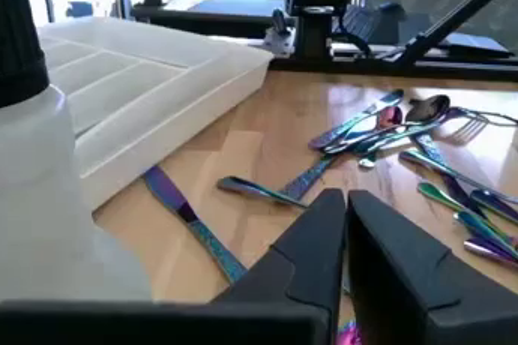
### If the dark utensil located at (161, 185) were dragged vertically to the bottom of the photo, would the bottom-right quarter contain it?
No

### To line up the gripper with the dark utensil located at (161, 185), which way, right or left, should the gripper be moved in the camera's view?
Left

